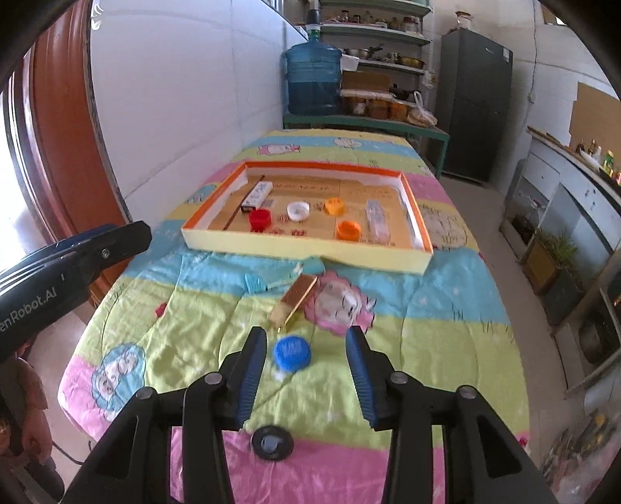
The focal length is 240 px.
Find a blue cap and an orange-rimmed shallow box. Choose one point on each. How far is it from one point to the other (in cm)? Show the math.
Blue cap: pixel (292, 352), depth ≈ 18.2 cm
Orange-rimmed shallow box: pixel (335, 182), depth ≈ 41.3 cm
Offset in the image plane ≈ 23.5 cm
Depth offset = 41.3 − 18.2 = 23.1 cm
Total distance = √(offset in the image plane² + depth offset²) = √(23.5² + 23.1²) = 33.0 cm
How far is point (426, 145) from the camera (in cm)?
201.0
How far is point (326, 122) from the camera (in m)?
0.970
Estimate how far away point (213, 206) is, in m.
0.338
